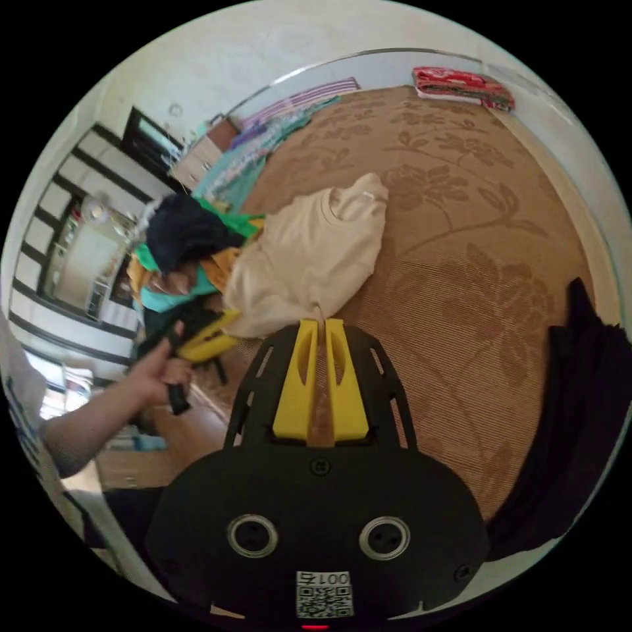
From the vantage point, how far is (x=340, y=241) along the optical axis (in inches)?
12.89

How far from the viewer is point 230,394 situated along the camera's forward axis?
13.55 inches

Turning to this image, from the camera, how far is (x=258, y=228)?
485mm

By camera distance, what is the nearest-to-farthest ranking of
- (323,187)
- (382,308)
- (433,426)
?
(433,426)
(382,308)
(323,187)

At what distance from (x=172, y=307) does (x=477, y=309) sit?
0.689m

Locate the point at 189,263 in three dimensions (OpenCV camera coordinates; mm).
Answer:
(-351, -161, 421)

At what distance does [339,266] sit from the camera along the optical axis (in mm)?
317

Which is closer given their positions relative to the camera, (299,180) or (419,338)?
(419,338)

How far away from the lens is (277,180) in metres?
0.577

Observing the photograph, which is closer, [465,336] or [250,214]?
[465,336]

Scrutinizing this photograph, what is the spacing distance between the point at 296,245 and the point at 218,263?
236 mm

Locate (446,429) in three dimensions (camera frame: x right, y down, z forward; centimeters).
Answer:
(18.0, 14.9, 19.6)

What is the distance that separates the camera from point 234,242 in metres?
0.467

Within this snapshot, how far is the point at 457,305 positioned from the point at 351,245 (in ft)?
0.670

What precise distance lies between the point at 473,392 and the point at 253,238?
0.591 metres

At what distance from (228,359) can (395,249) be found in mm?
413

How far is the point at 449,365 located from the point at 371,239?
24.6cm

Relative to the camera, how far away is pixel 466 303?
227 mm

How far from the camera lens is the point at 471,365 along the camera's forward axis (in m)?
0.205

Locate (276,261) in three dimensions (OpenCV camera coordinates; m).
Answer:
(-0.091, -0.137, 0.392)

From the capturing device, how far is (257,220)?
1.628 feet

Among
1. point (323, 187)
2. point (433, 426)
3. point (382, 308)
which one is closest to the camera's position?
point (433, 426)

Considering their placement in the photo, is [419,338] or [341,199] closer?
[419,338]
